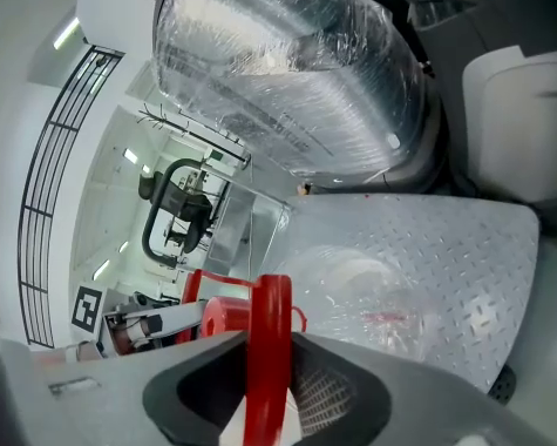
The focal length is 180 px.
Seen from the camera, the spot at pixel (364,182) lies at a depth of 0.647 metres.
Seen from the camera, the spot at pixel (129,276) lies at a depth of 4.659 metres.
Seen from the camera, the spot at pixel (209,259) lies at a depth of 0.807 metres.
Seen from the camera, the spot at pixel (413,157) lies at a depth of 0.496 metres.
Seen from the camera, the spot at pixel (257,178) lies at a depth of 2.099 metres.
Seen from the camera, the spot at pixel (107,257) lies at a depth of 3.952 metres.
